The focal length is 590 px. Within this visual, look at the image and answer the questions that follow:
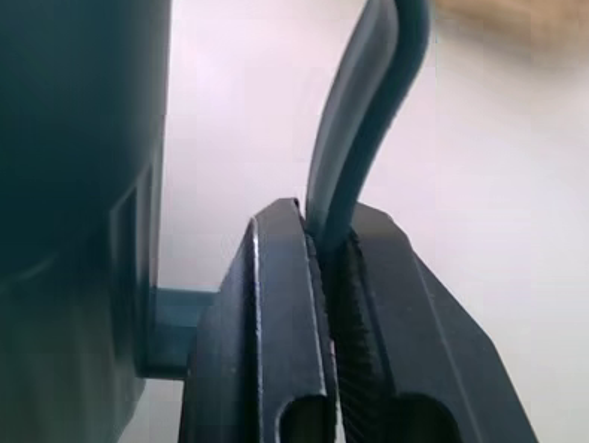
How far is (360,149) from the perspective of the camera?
0.072m

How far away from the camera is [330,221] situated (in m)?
0.076

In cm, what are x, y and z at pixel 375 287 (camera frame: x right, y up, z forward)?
(0.9, -0.7, 6.9)

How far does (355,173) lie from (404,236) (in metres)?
0.011

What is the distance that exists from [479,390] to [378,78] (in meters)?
0.035

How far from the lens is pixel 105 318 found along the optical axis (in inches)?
3.08

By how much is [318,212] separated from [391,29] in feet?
0.082

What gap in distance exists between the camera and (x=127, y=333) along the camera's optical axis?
3.34 inches

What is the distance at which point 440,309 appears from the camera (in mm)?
69

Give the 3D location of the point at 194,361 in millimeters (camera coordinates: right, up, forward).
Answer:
(-11, -15, 64)

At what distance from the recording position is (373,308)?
6.7cm

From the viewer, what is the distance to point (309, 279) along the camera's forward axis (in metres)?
0.069

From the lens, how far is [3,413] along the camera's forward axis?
0.241ft

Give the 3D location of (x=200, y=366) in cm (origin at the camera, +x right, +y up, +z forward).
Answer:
(-1.0, -1.5, 6.3)

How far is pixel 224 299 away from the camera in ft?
0.226

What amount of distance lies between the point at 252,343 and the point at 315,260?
14 mm
